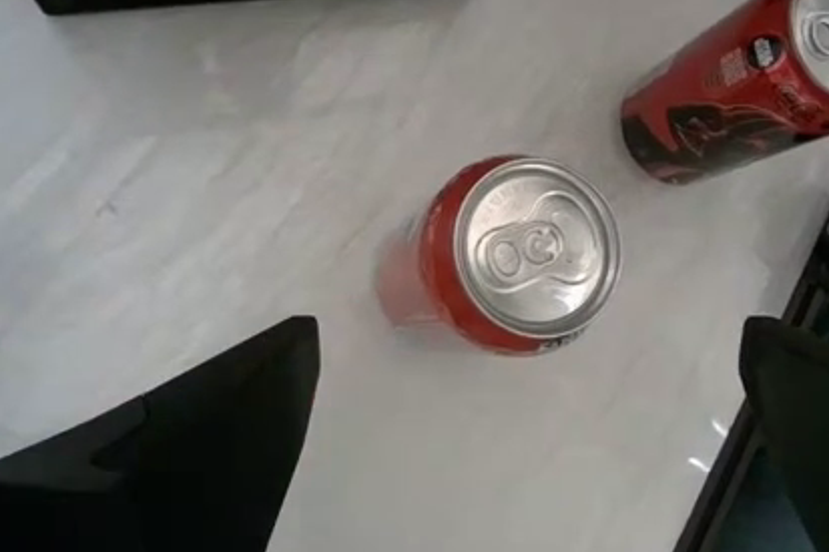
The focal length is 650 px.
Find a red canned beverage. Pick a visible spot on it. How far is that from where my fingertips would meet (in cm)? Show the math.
Where the fingertips would meet: pixel (525, 343), depth ≈ 11.0 cm
Red canned beverage: pixel (787, 71), depth ≈ 23.7 cm
Forward = object depth - fingertip depth = 23.7 - 11.0 = 12.7 cm
Right of the fingertips ≈ 10.8 cm
Down from the fingertips ≈ -7.7 cm
Distance = sqrt(forward^2 + right^2 + down^2) = sqrt(12.7^2 + 10.8^2 + (-7.7)^2) = 18.4 cm
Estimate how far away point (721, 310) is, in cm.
35.0
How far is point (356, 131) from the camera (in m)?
0.31
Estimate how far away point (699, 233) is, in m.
0.35
